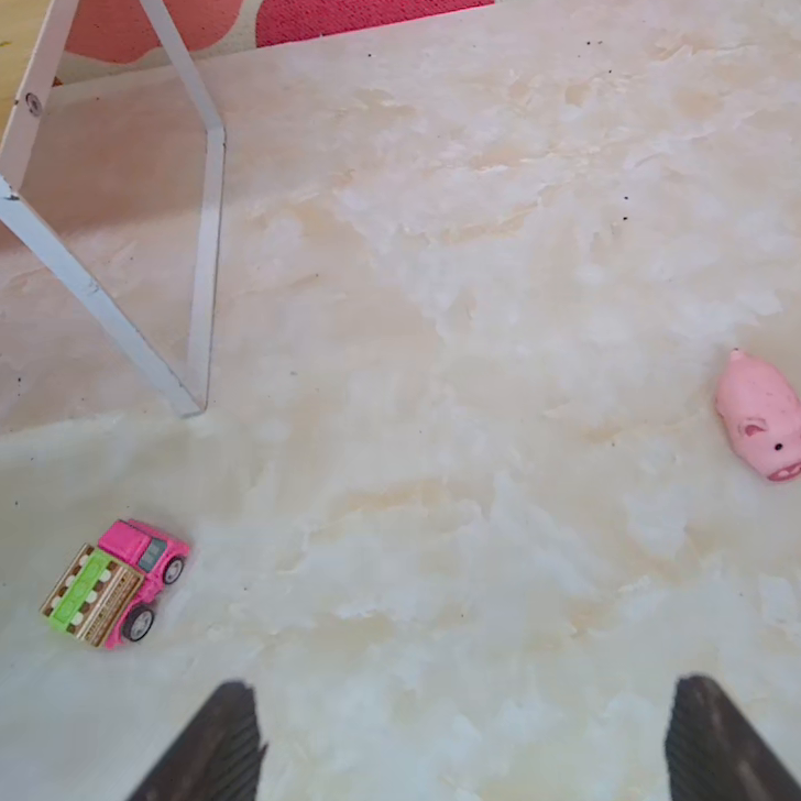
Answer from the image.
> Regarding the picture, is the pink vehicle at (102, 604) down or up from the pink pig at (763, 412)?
Down.
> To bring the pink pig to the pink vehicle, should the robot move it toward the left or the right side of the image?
Left.
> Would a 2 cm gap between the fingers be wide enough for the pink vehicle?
No.
